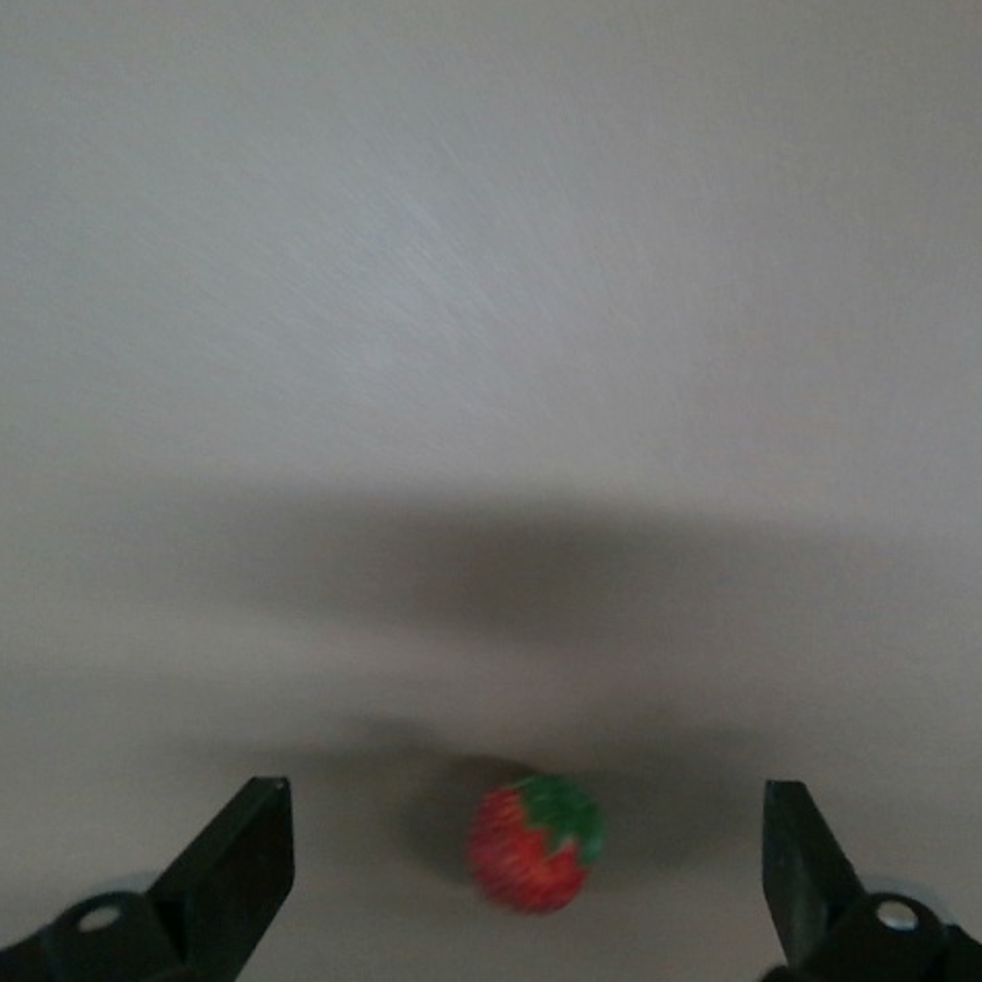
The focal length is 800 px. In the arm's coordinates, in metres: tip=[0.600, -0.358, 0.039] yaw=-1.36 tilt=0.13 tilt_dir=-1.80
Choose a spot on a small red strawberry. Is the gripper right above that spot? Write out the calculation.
Small red strawberry: pixel (535, 842)
Where the gripper would land: (520, 705)
Offset right in the image ≈ 0.003 m
Offset up in the image ≈ -0.026 m
Image right, in the arm's axes = (cos(yaw), sin(yaw)) = (cos(-1.36), sin(-1.36)) = (0.209, -0.978)
Image up, in the arm's axes = (-sin(yaw), cos(yaw)) = (0.978, 0.209)
Move = offset right × image right + offset up × image up = 0.003 × (0.209, -0.978) + (-0.026) × (0.978, 0.209) = (-0.025, -0.008) m
Goal = tip + move = (0.600, -0.358) + (-0.025, -0.008) = (0.575, -0.366) m
Length of the move = √((-0.025)² + (-0.008)²) = 0.026 m
Lined up (within 0.02 m)? 0.026 ≥ 0.02, so no
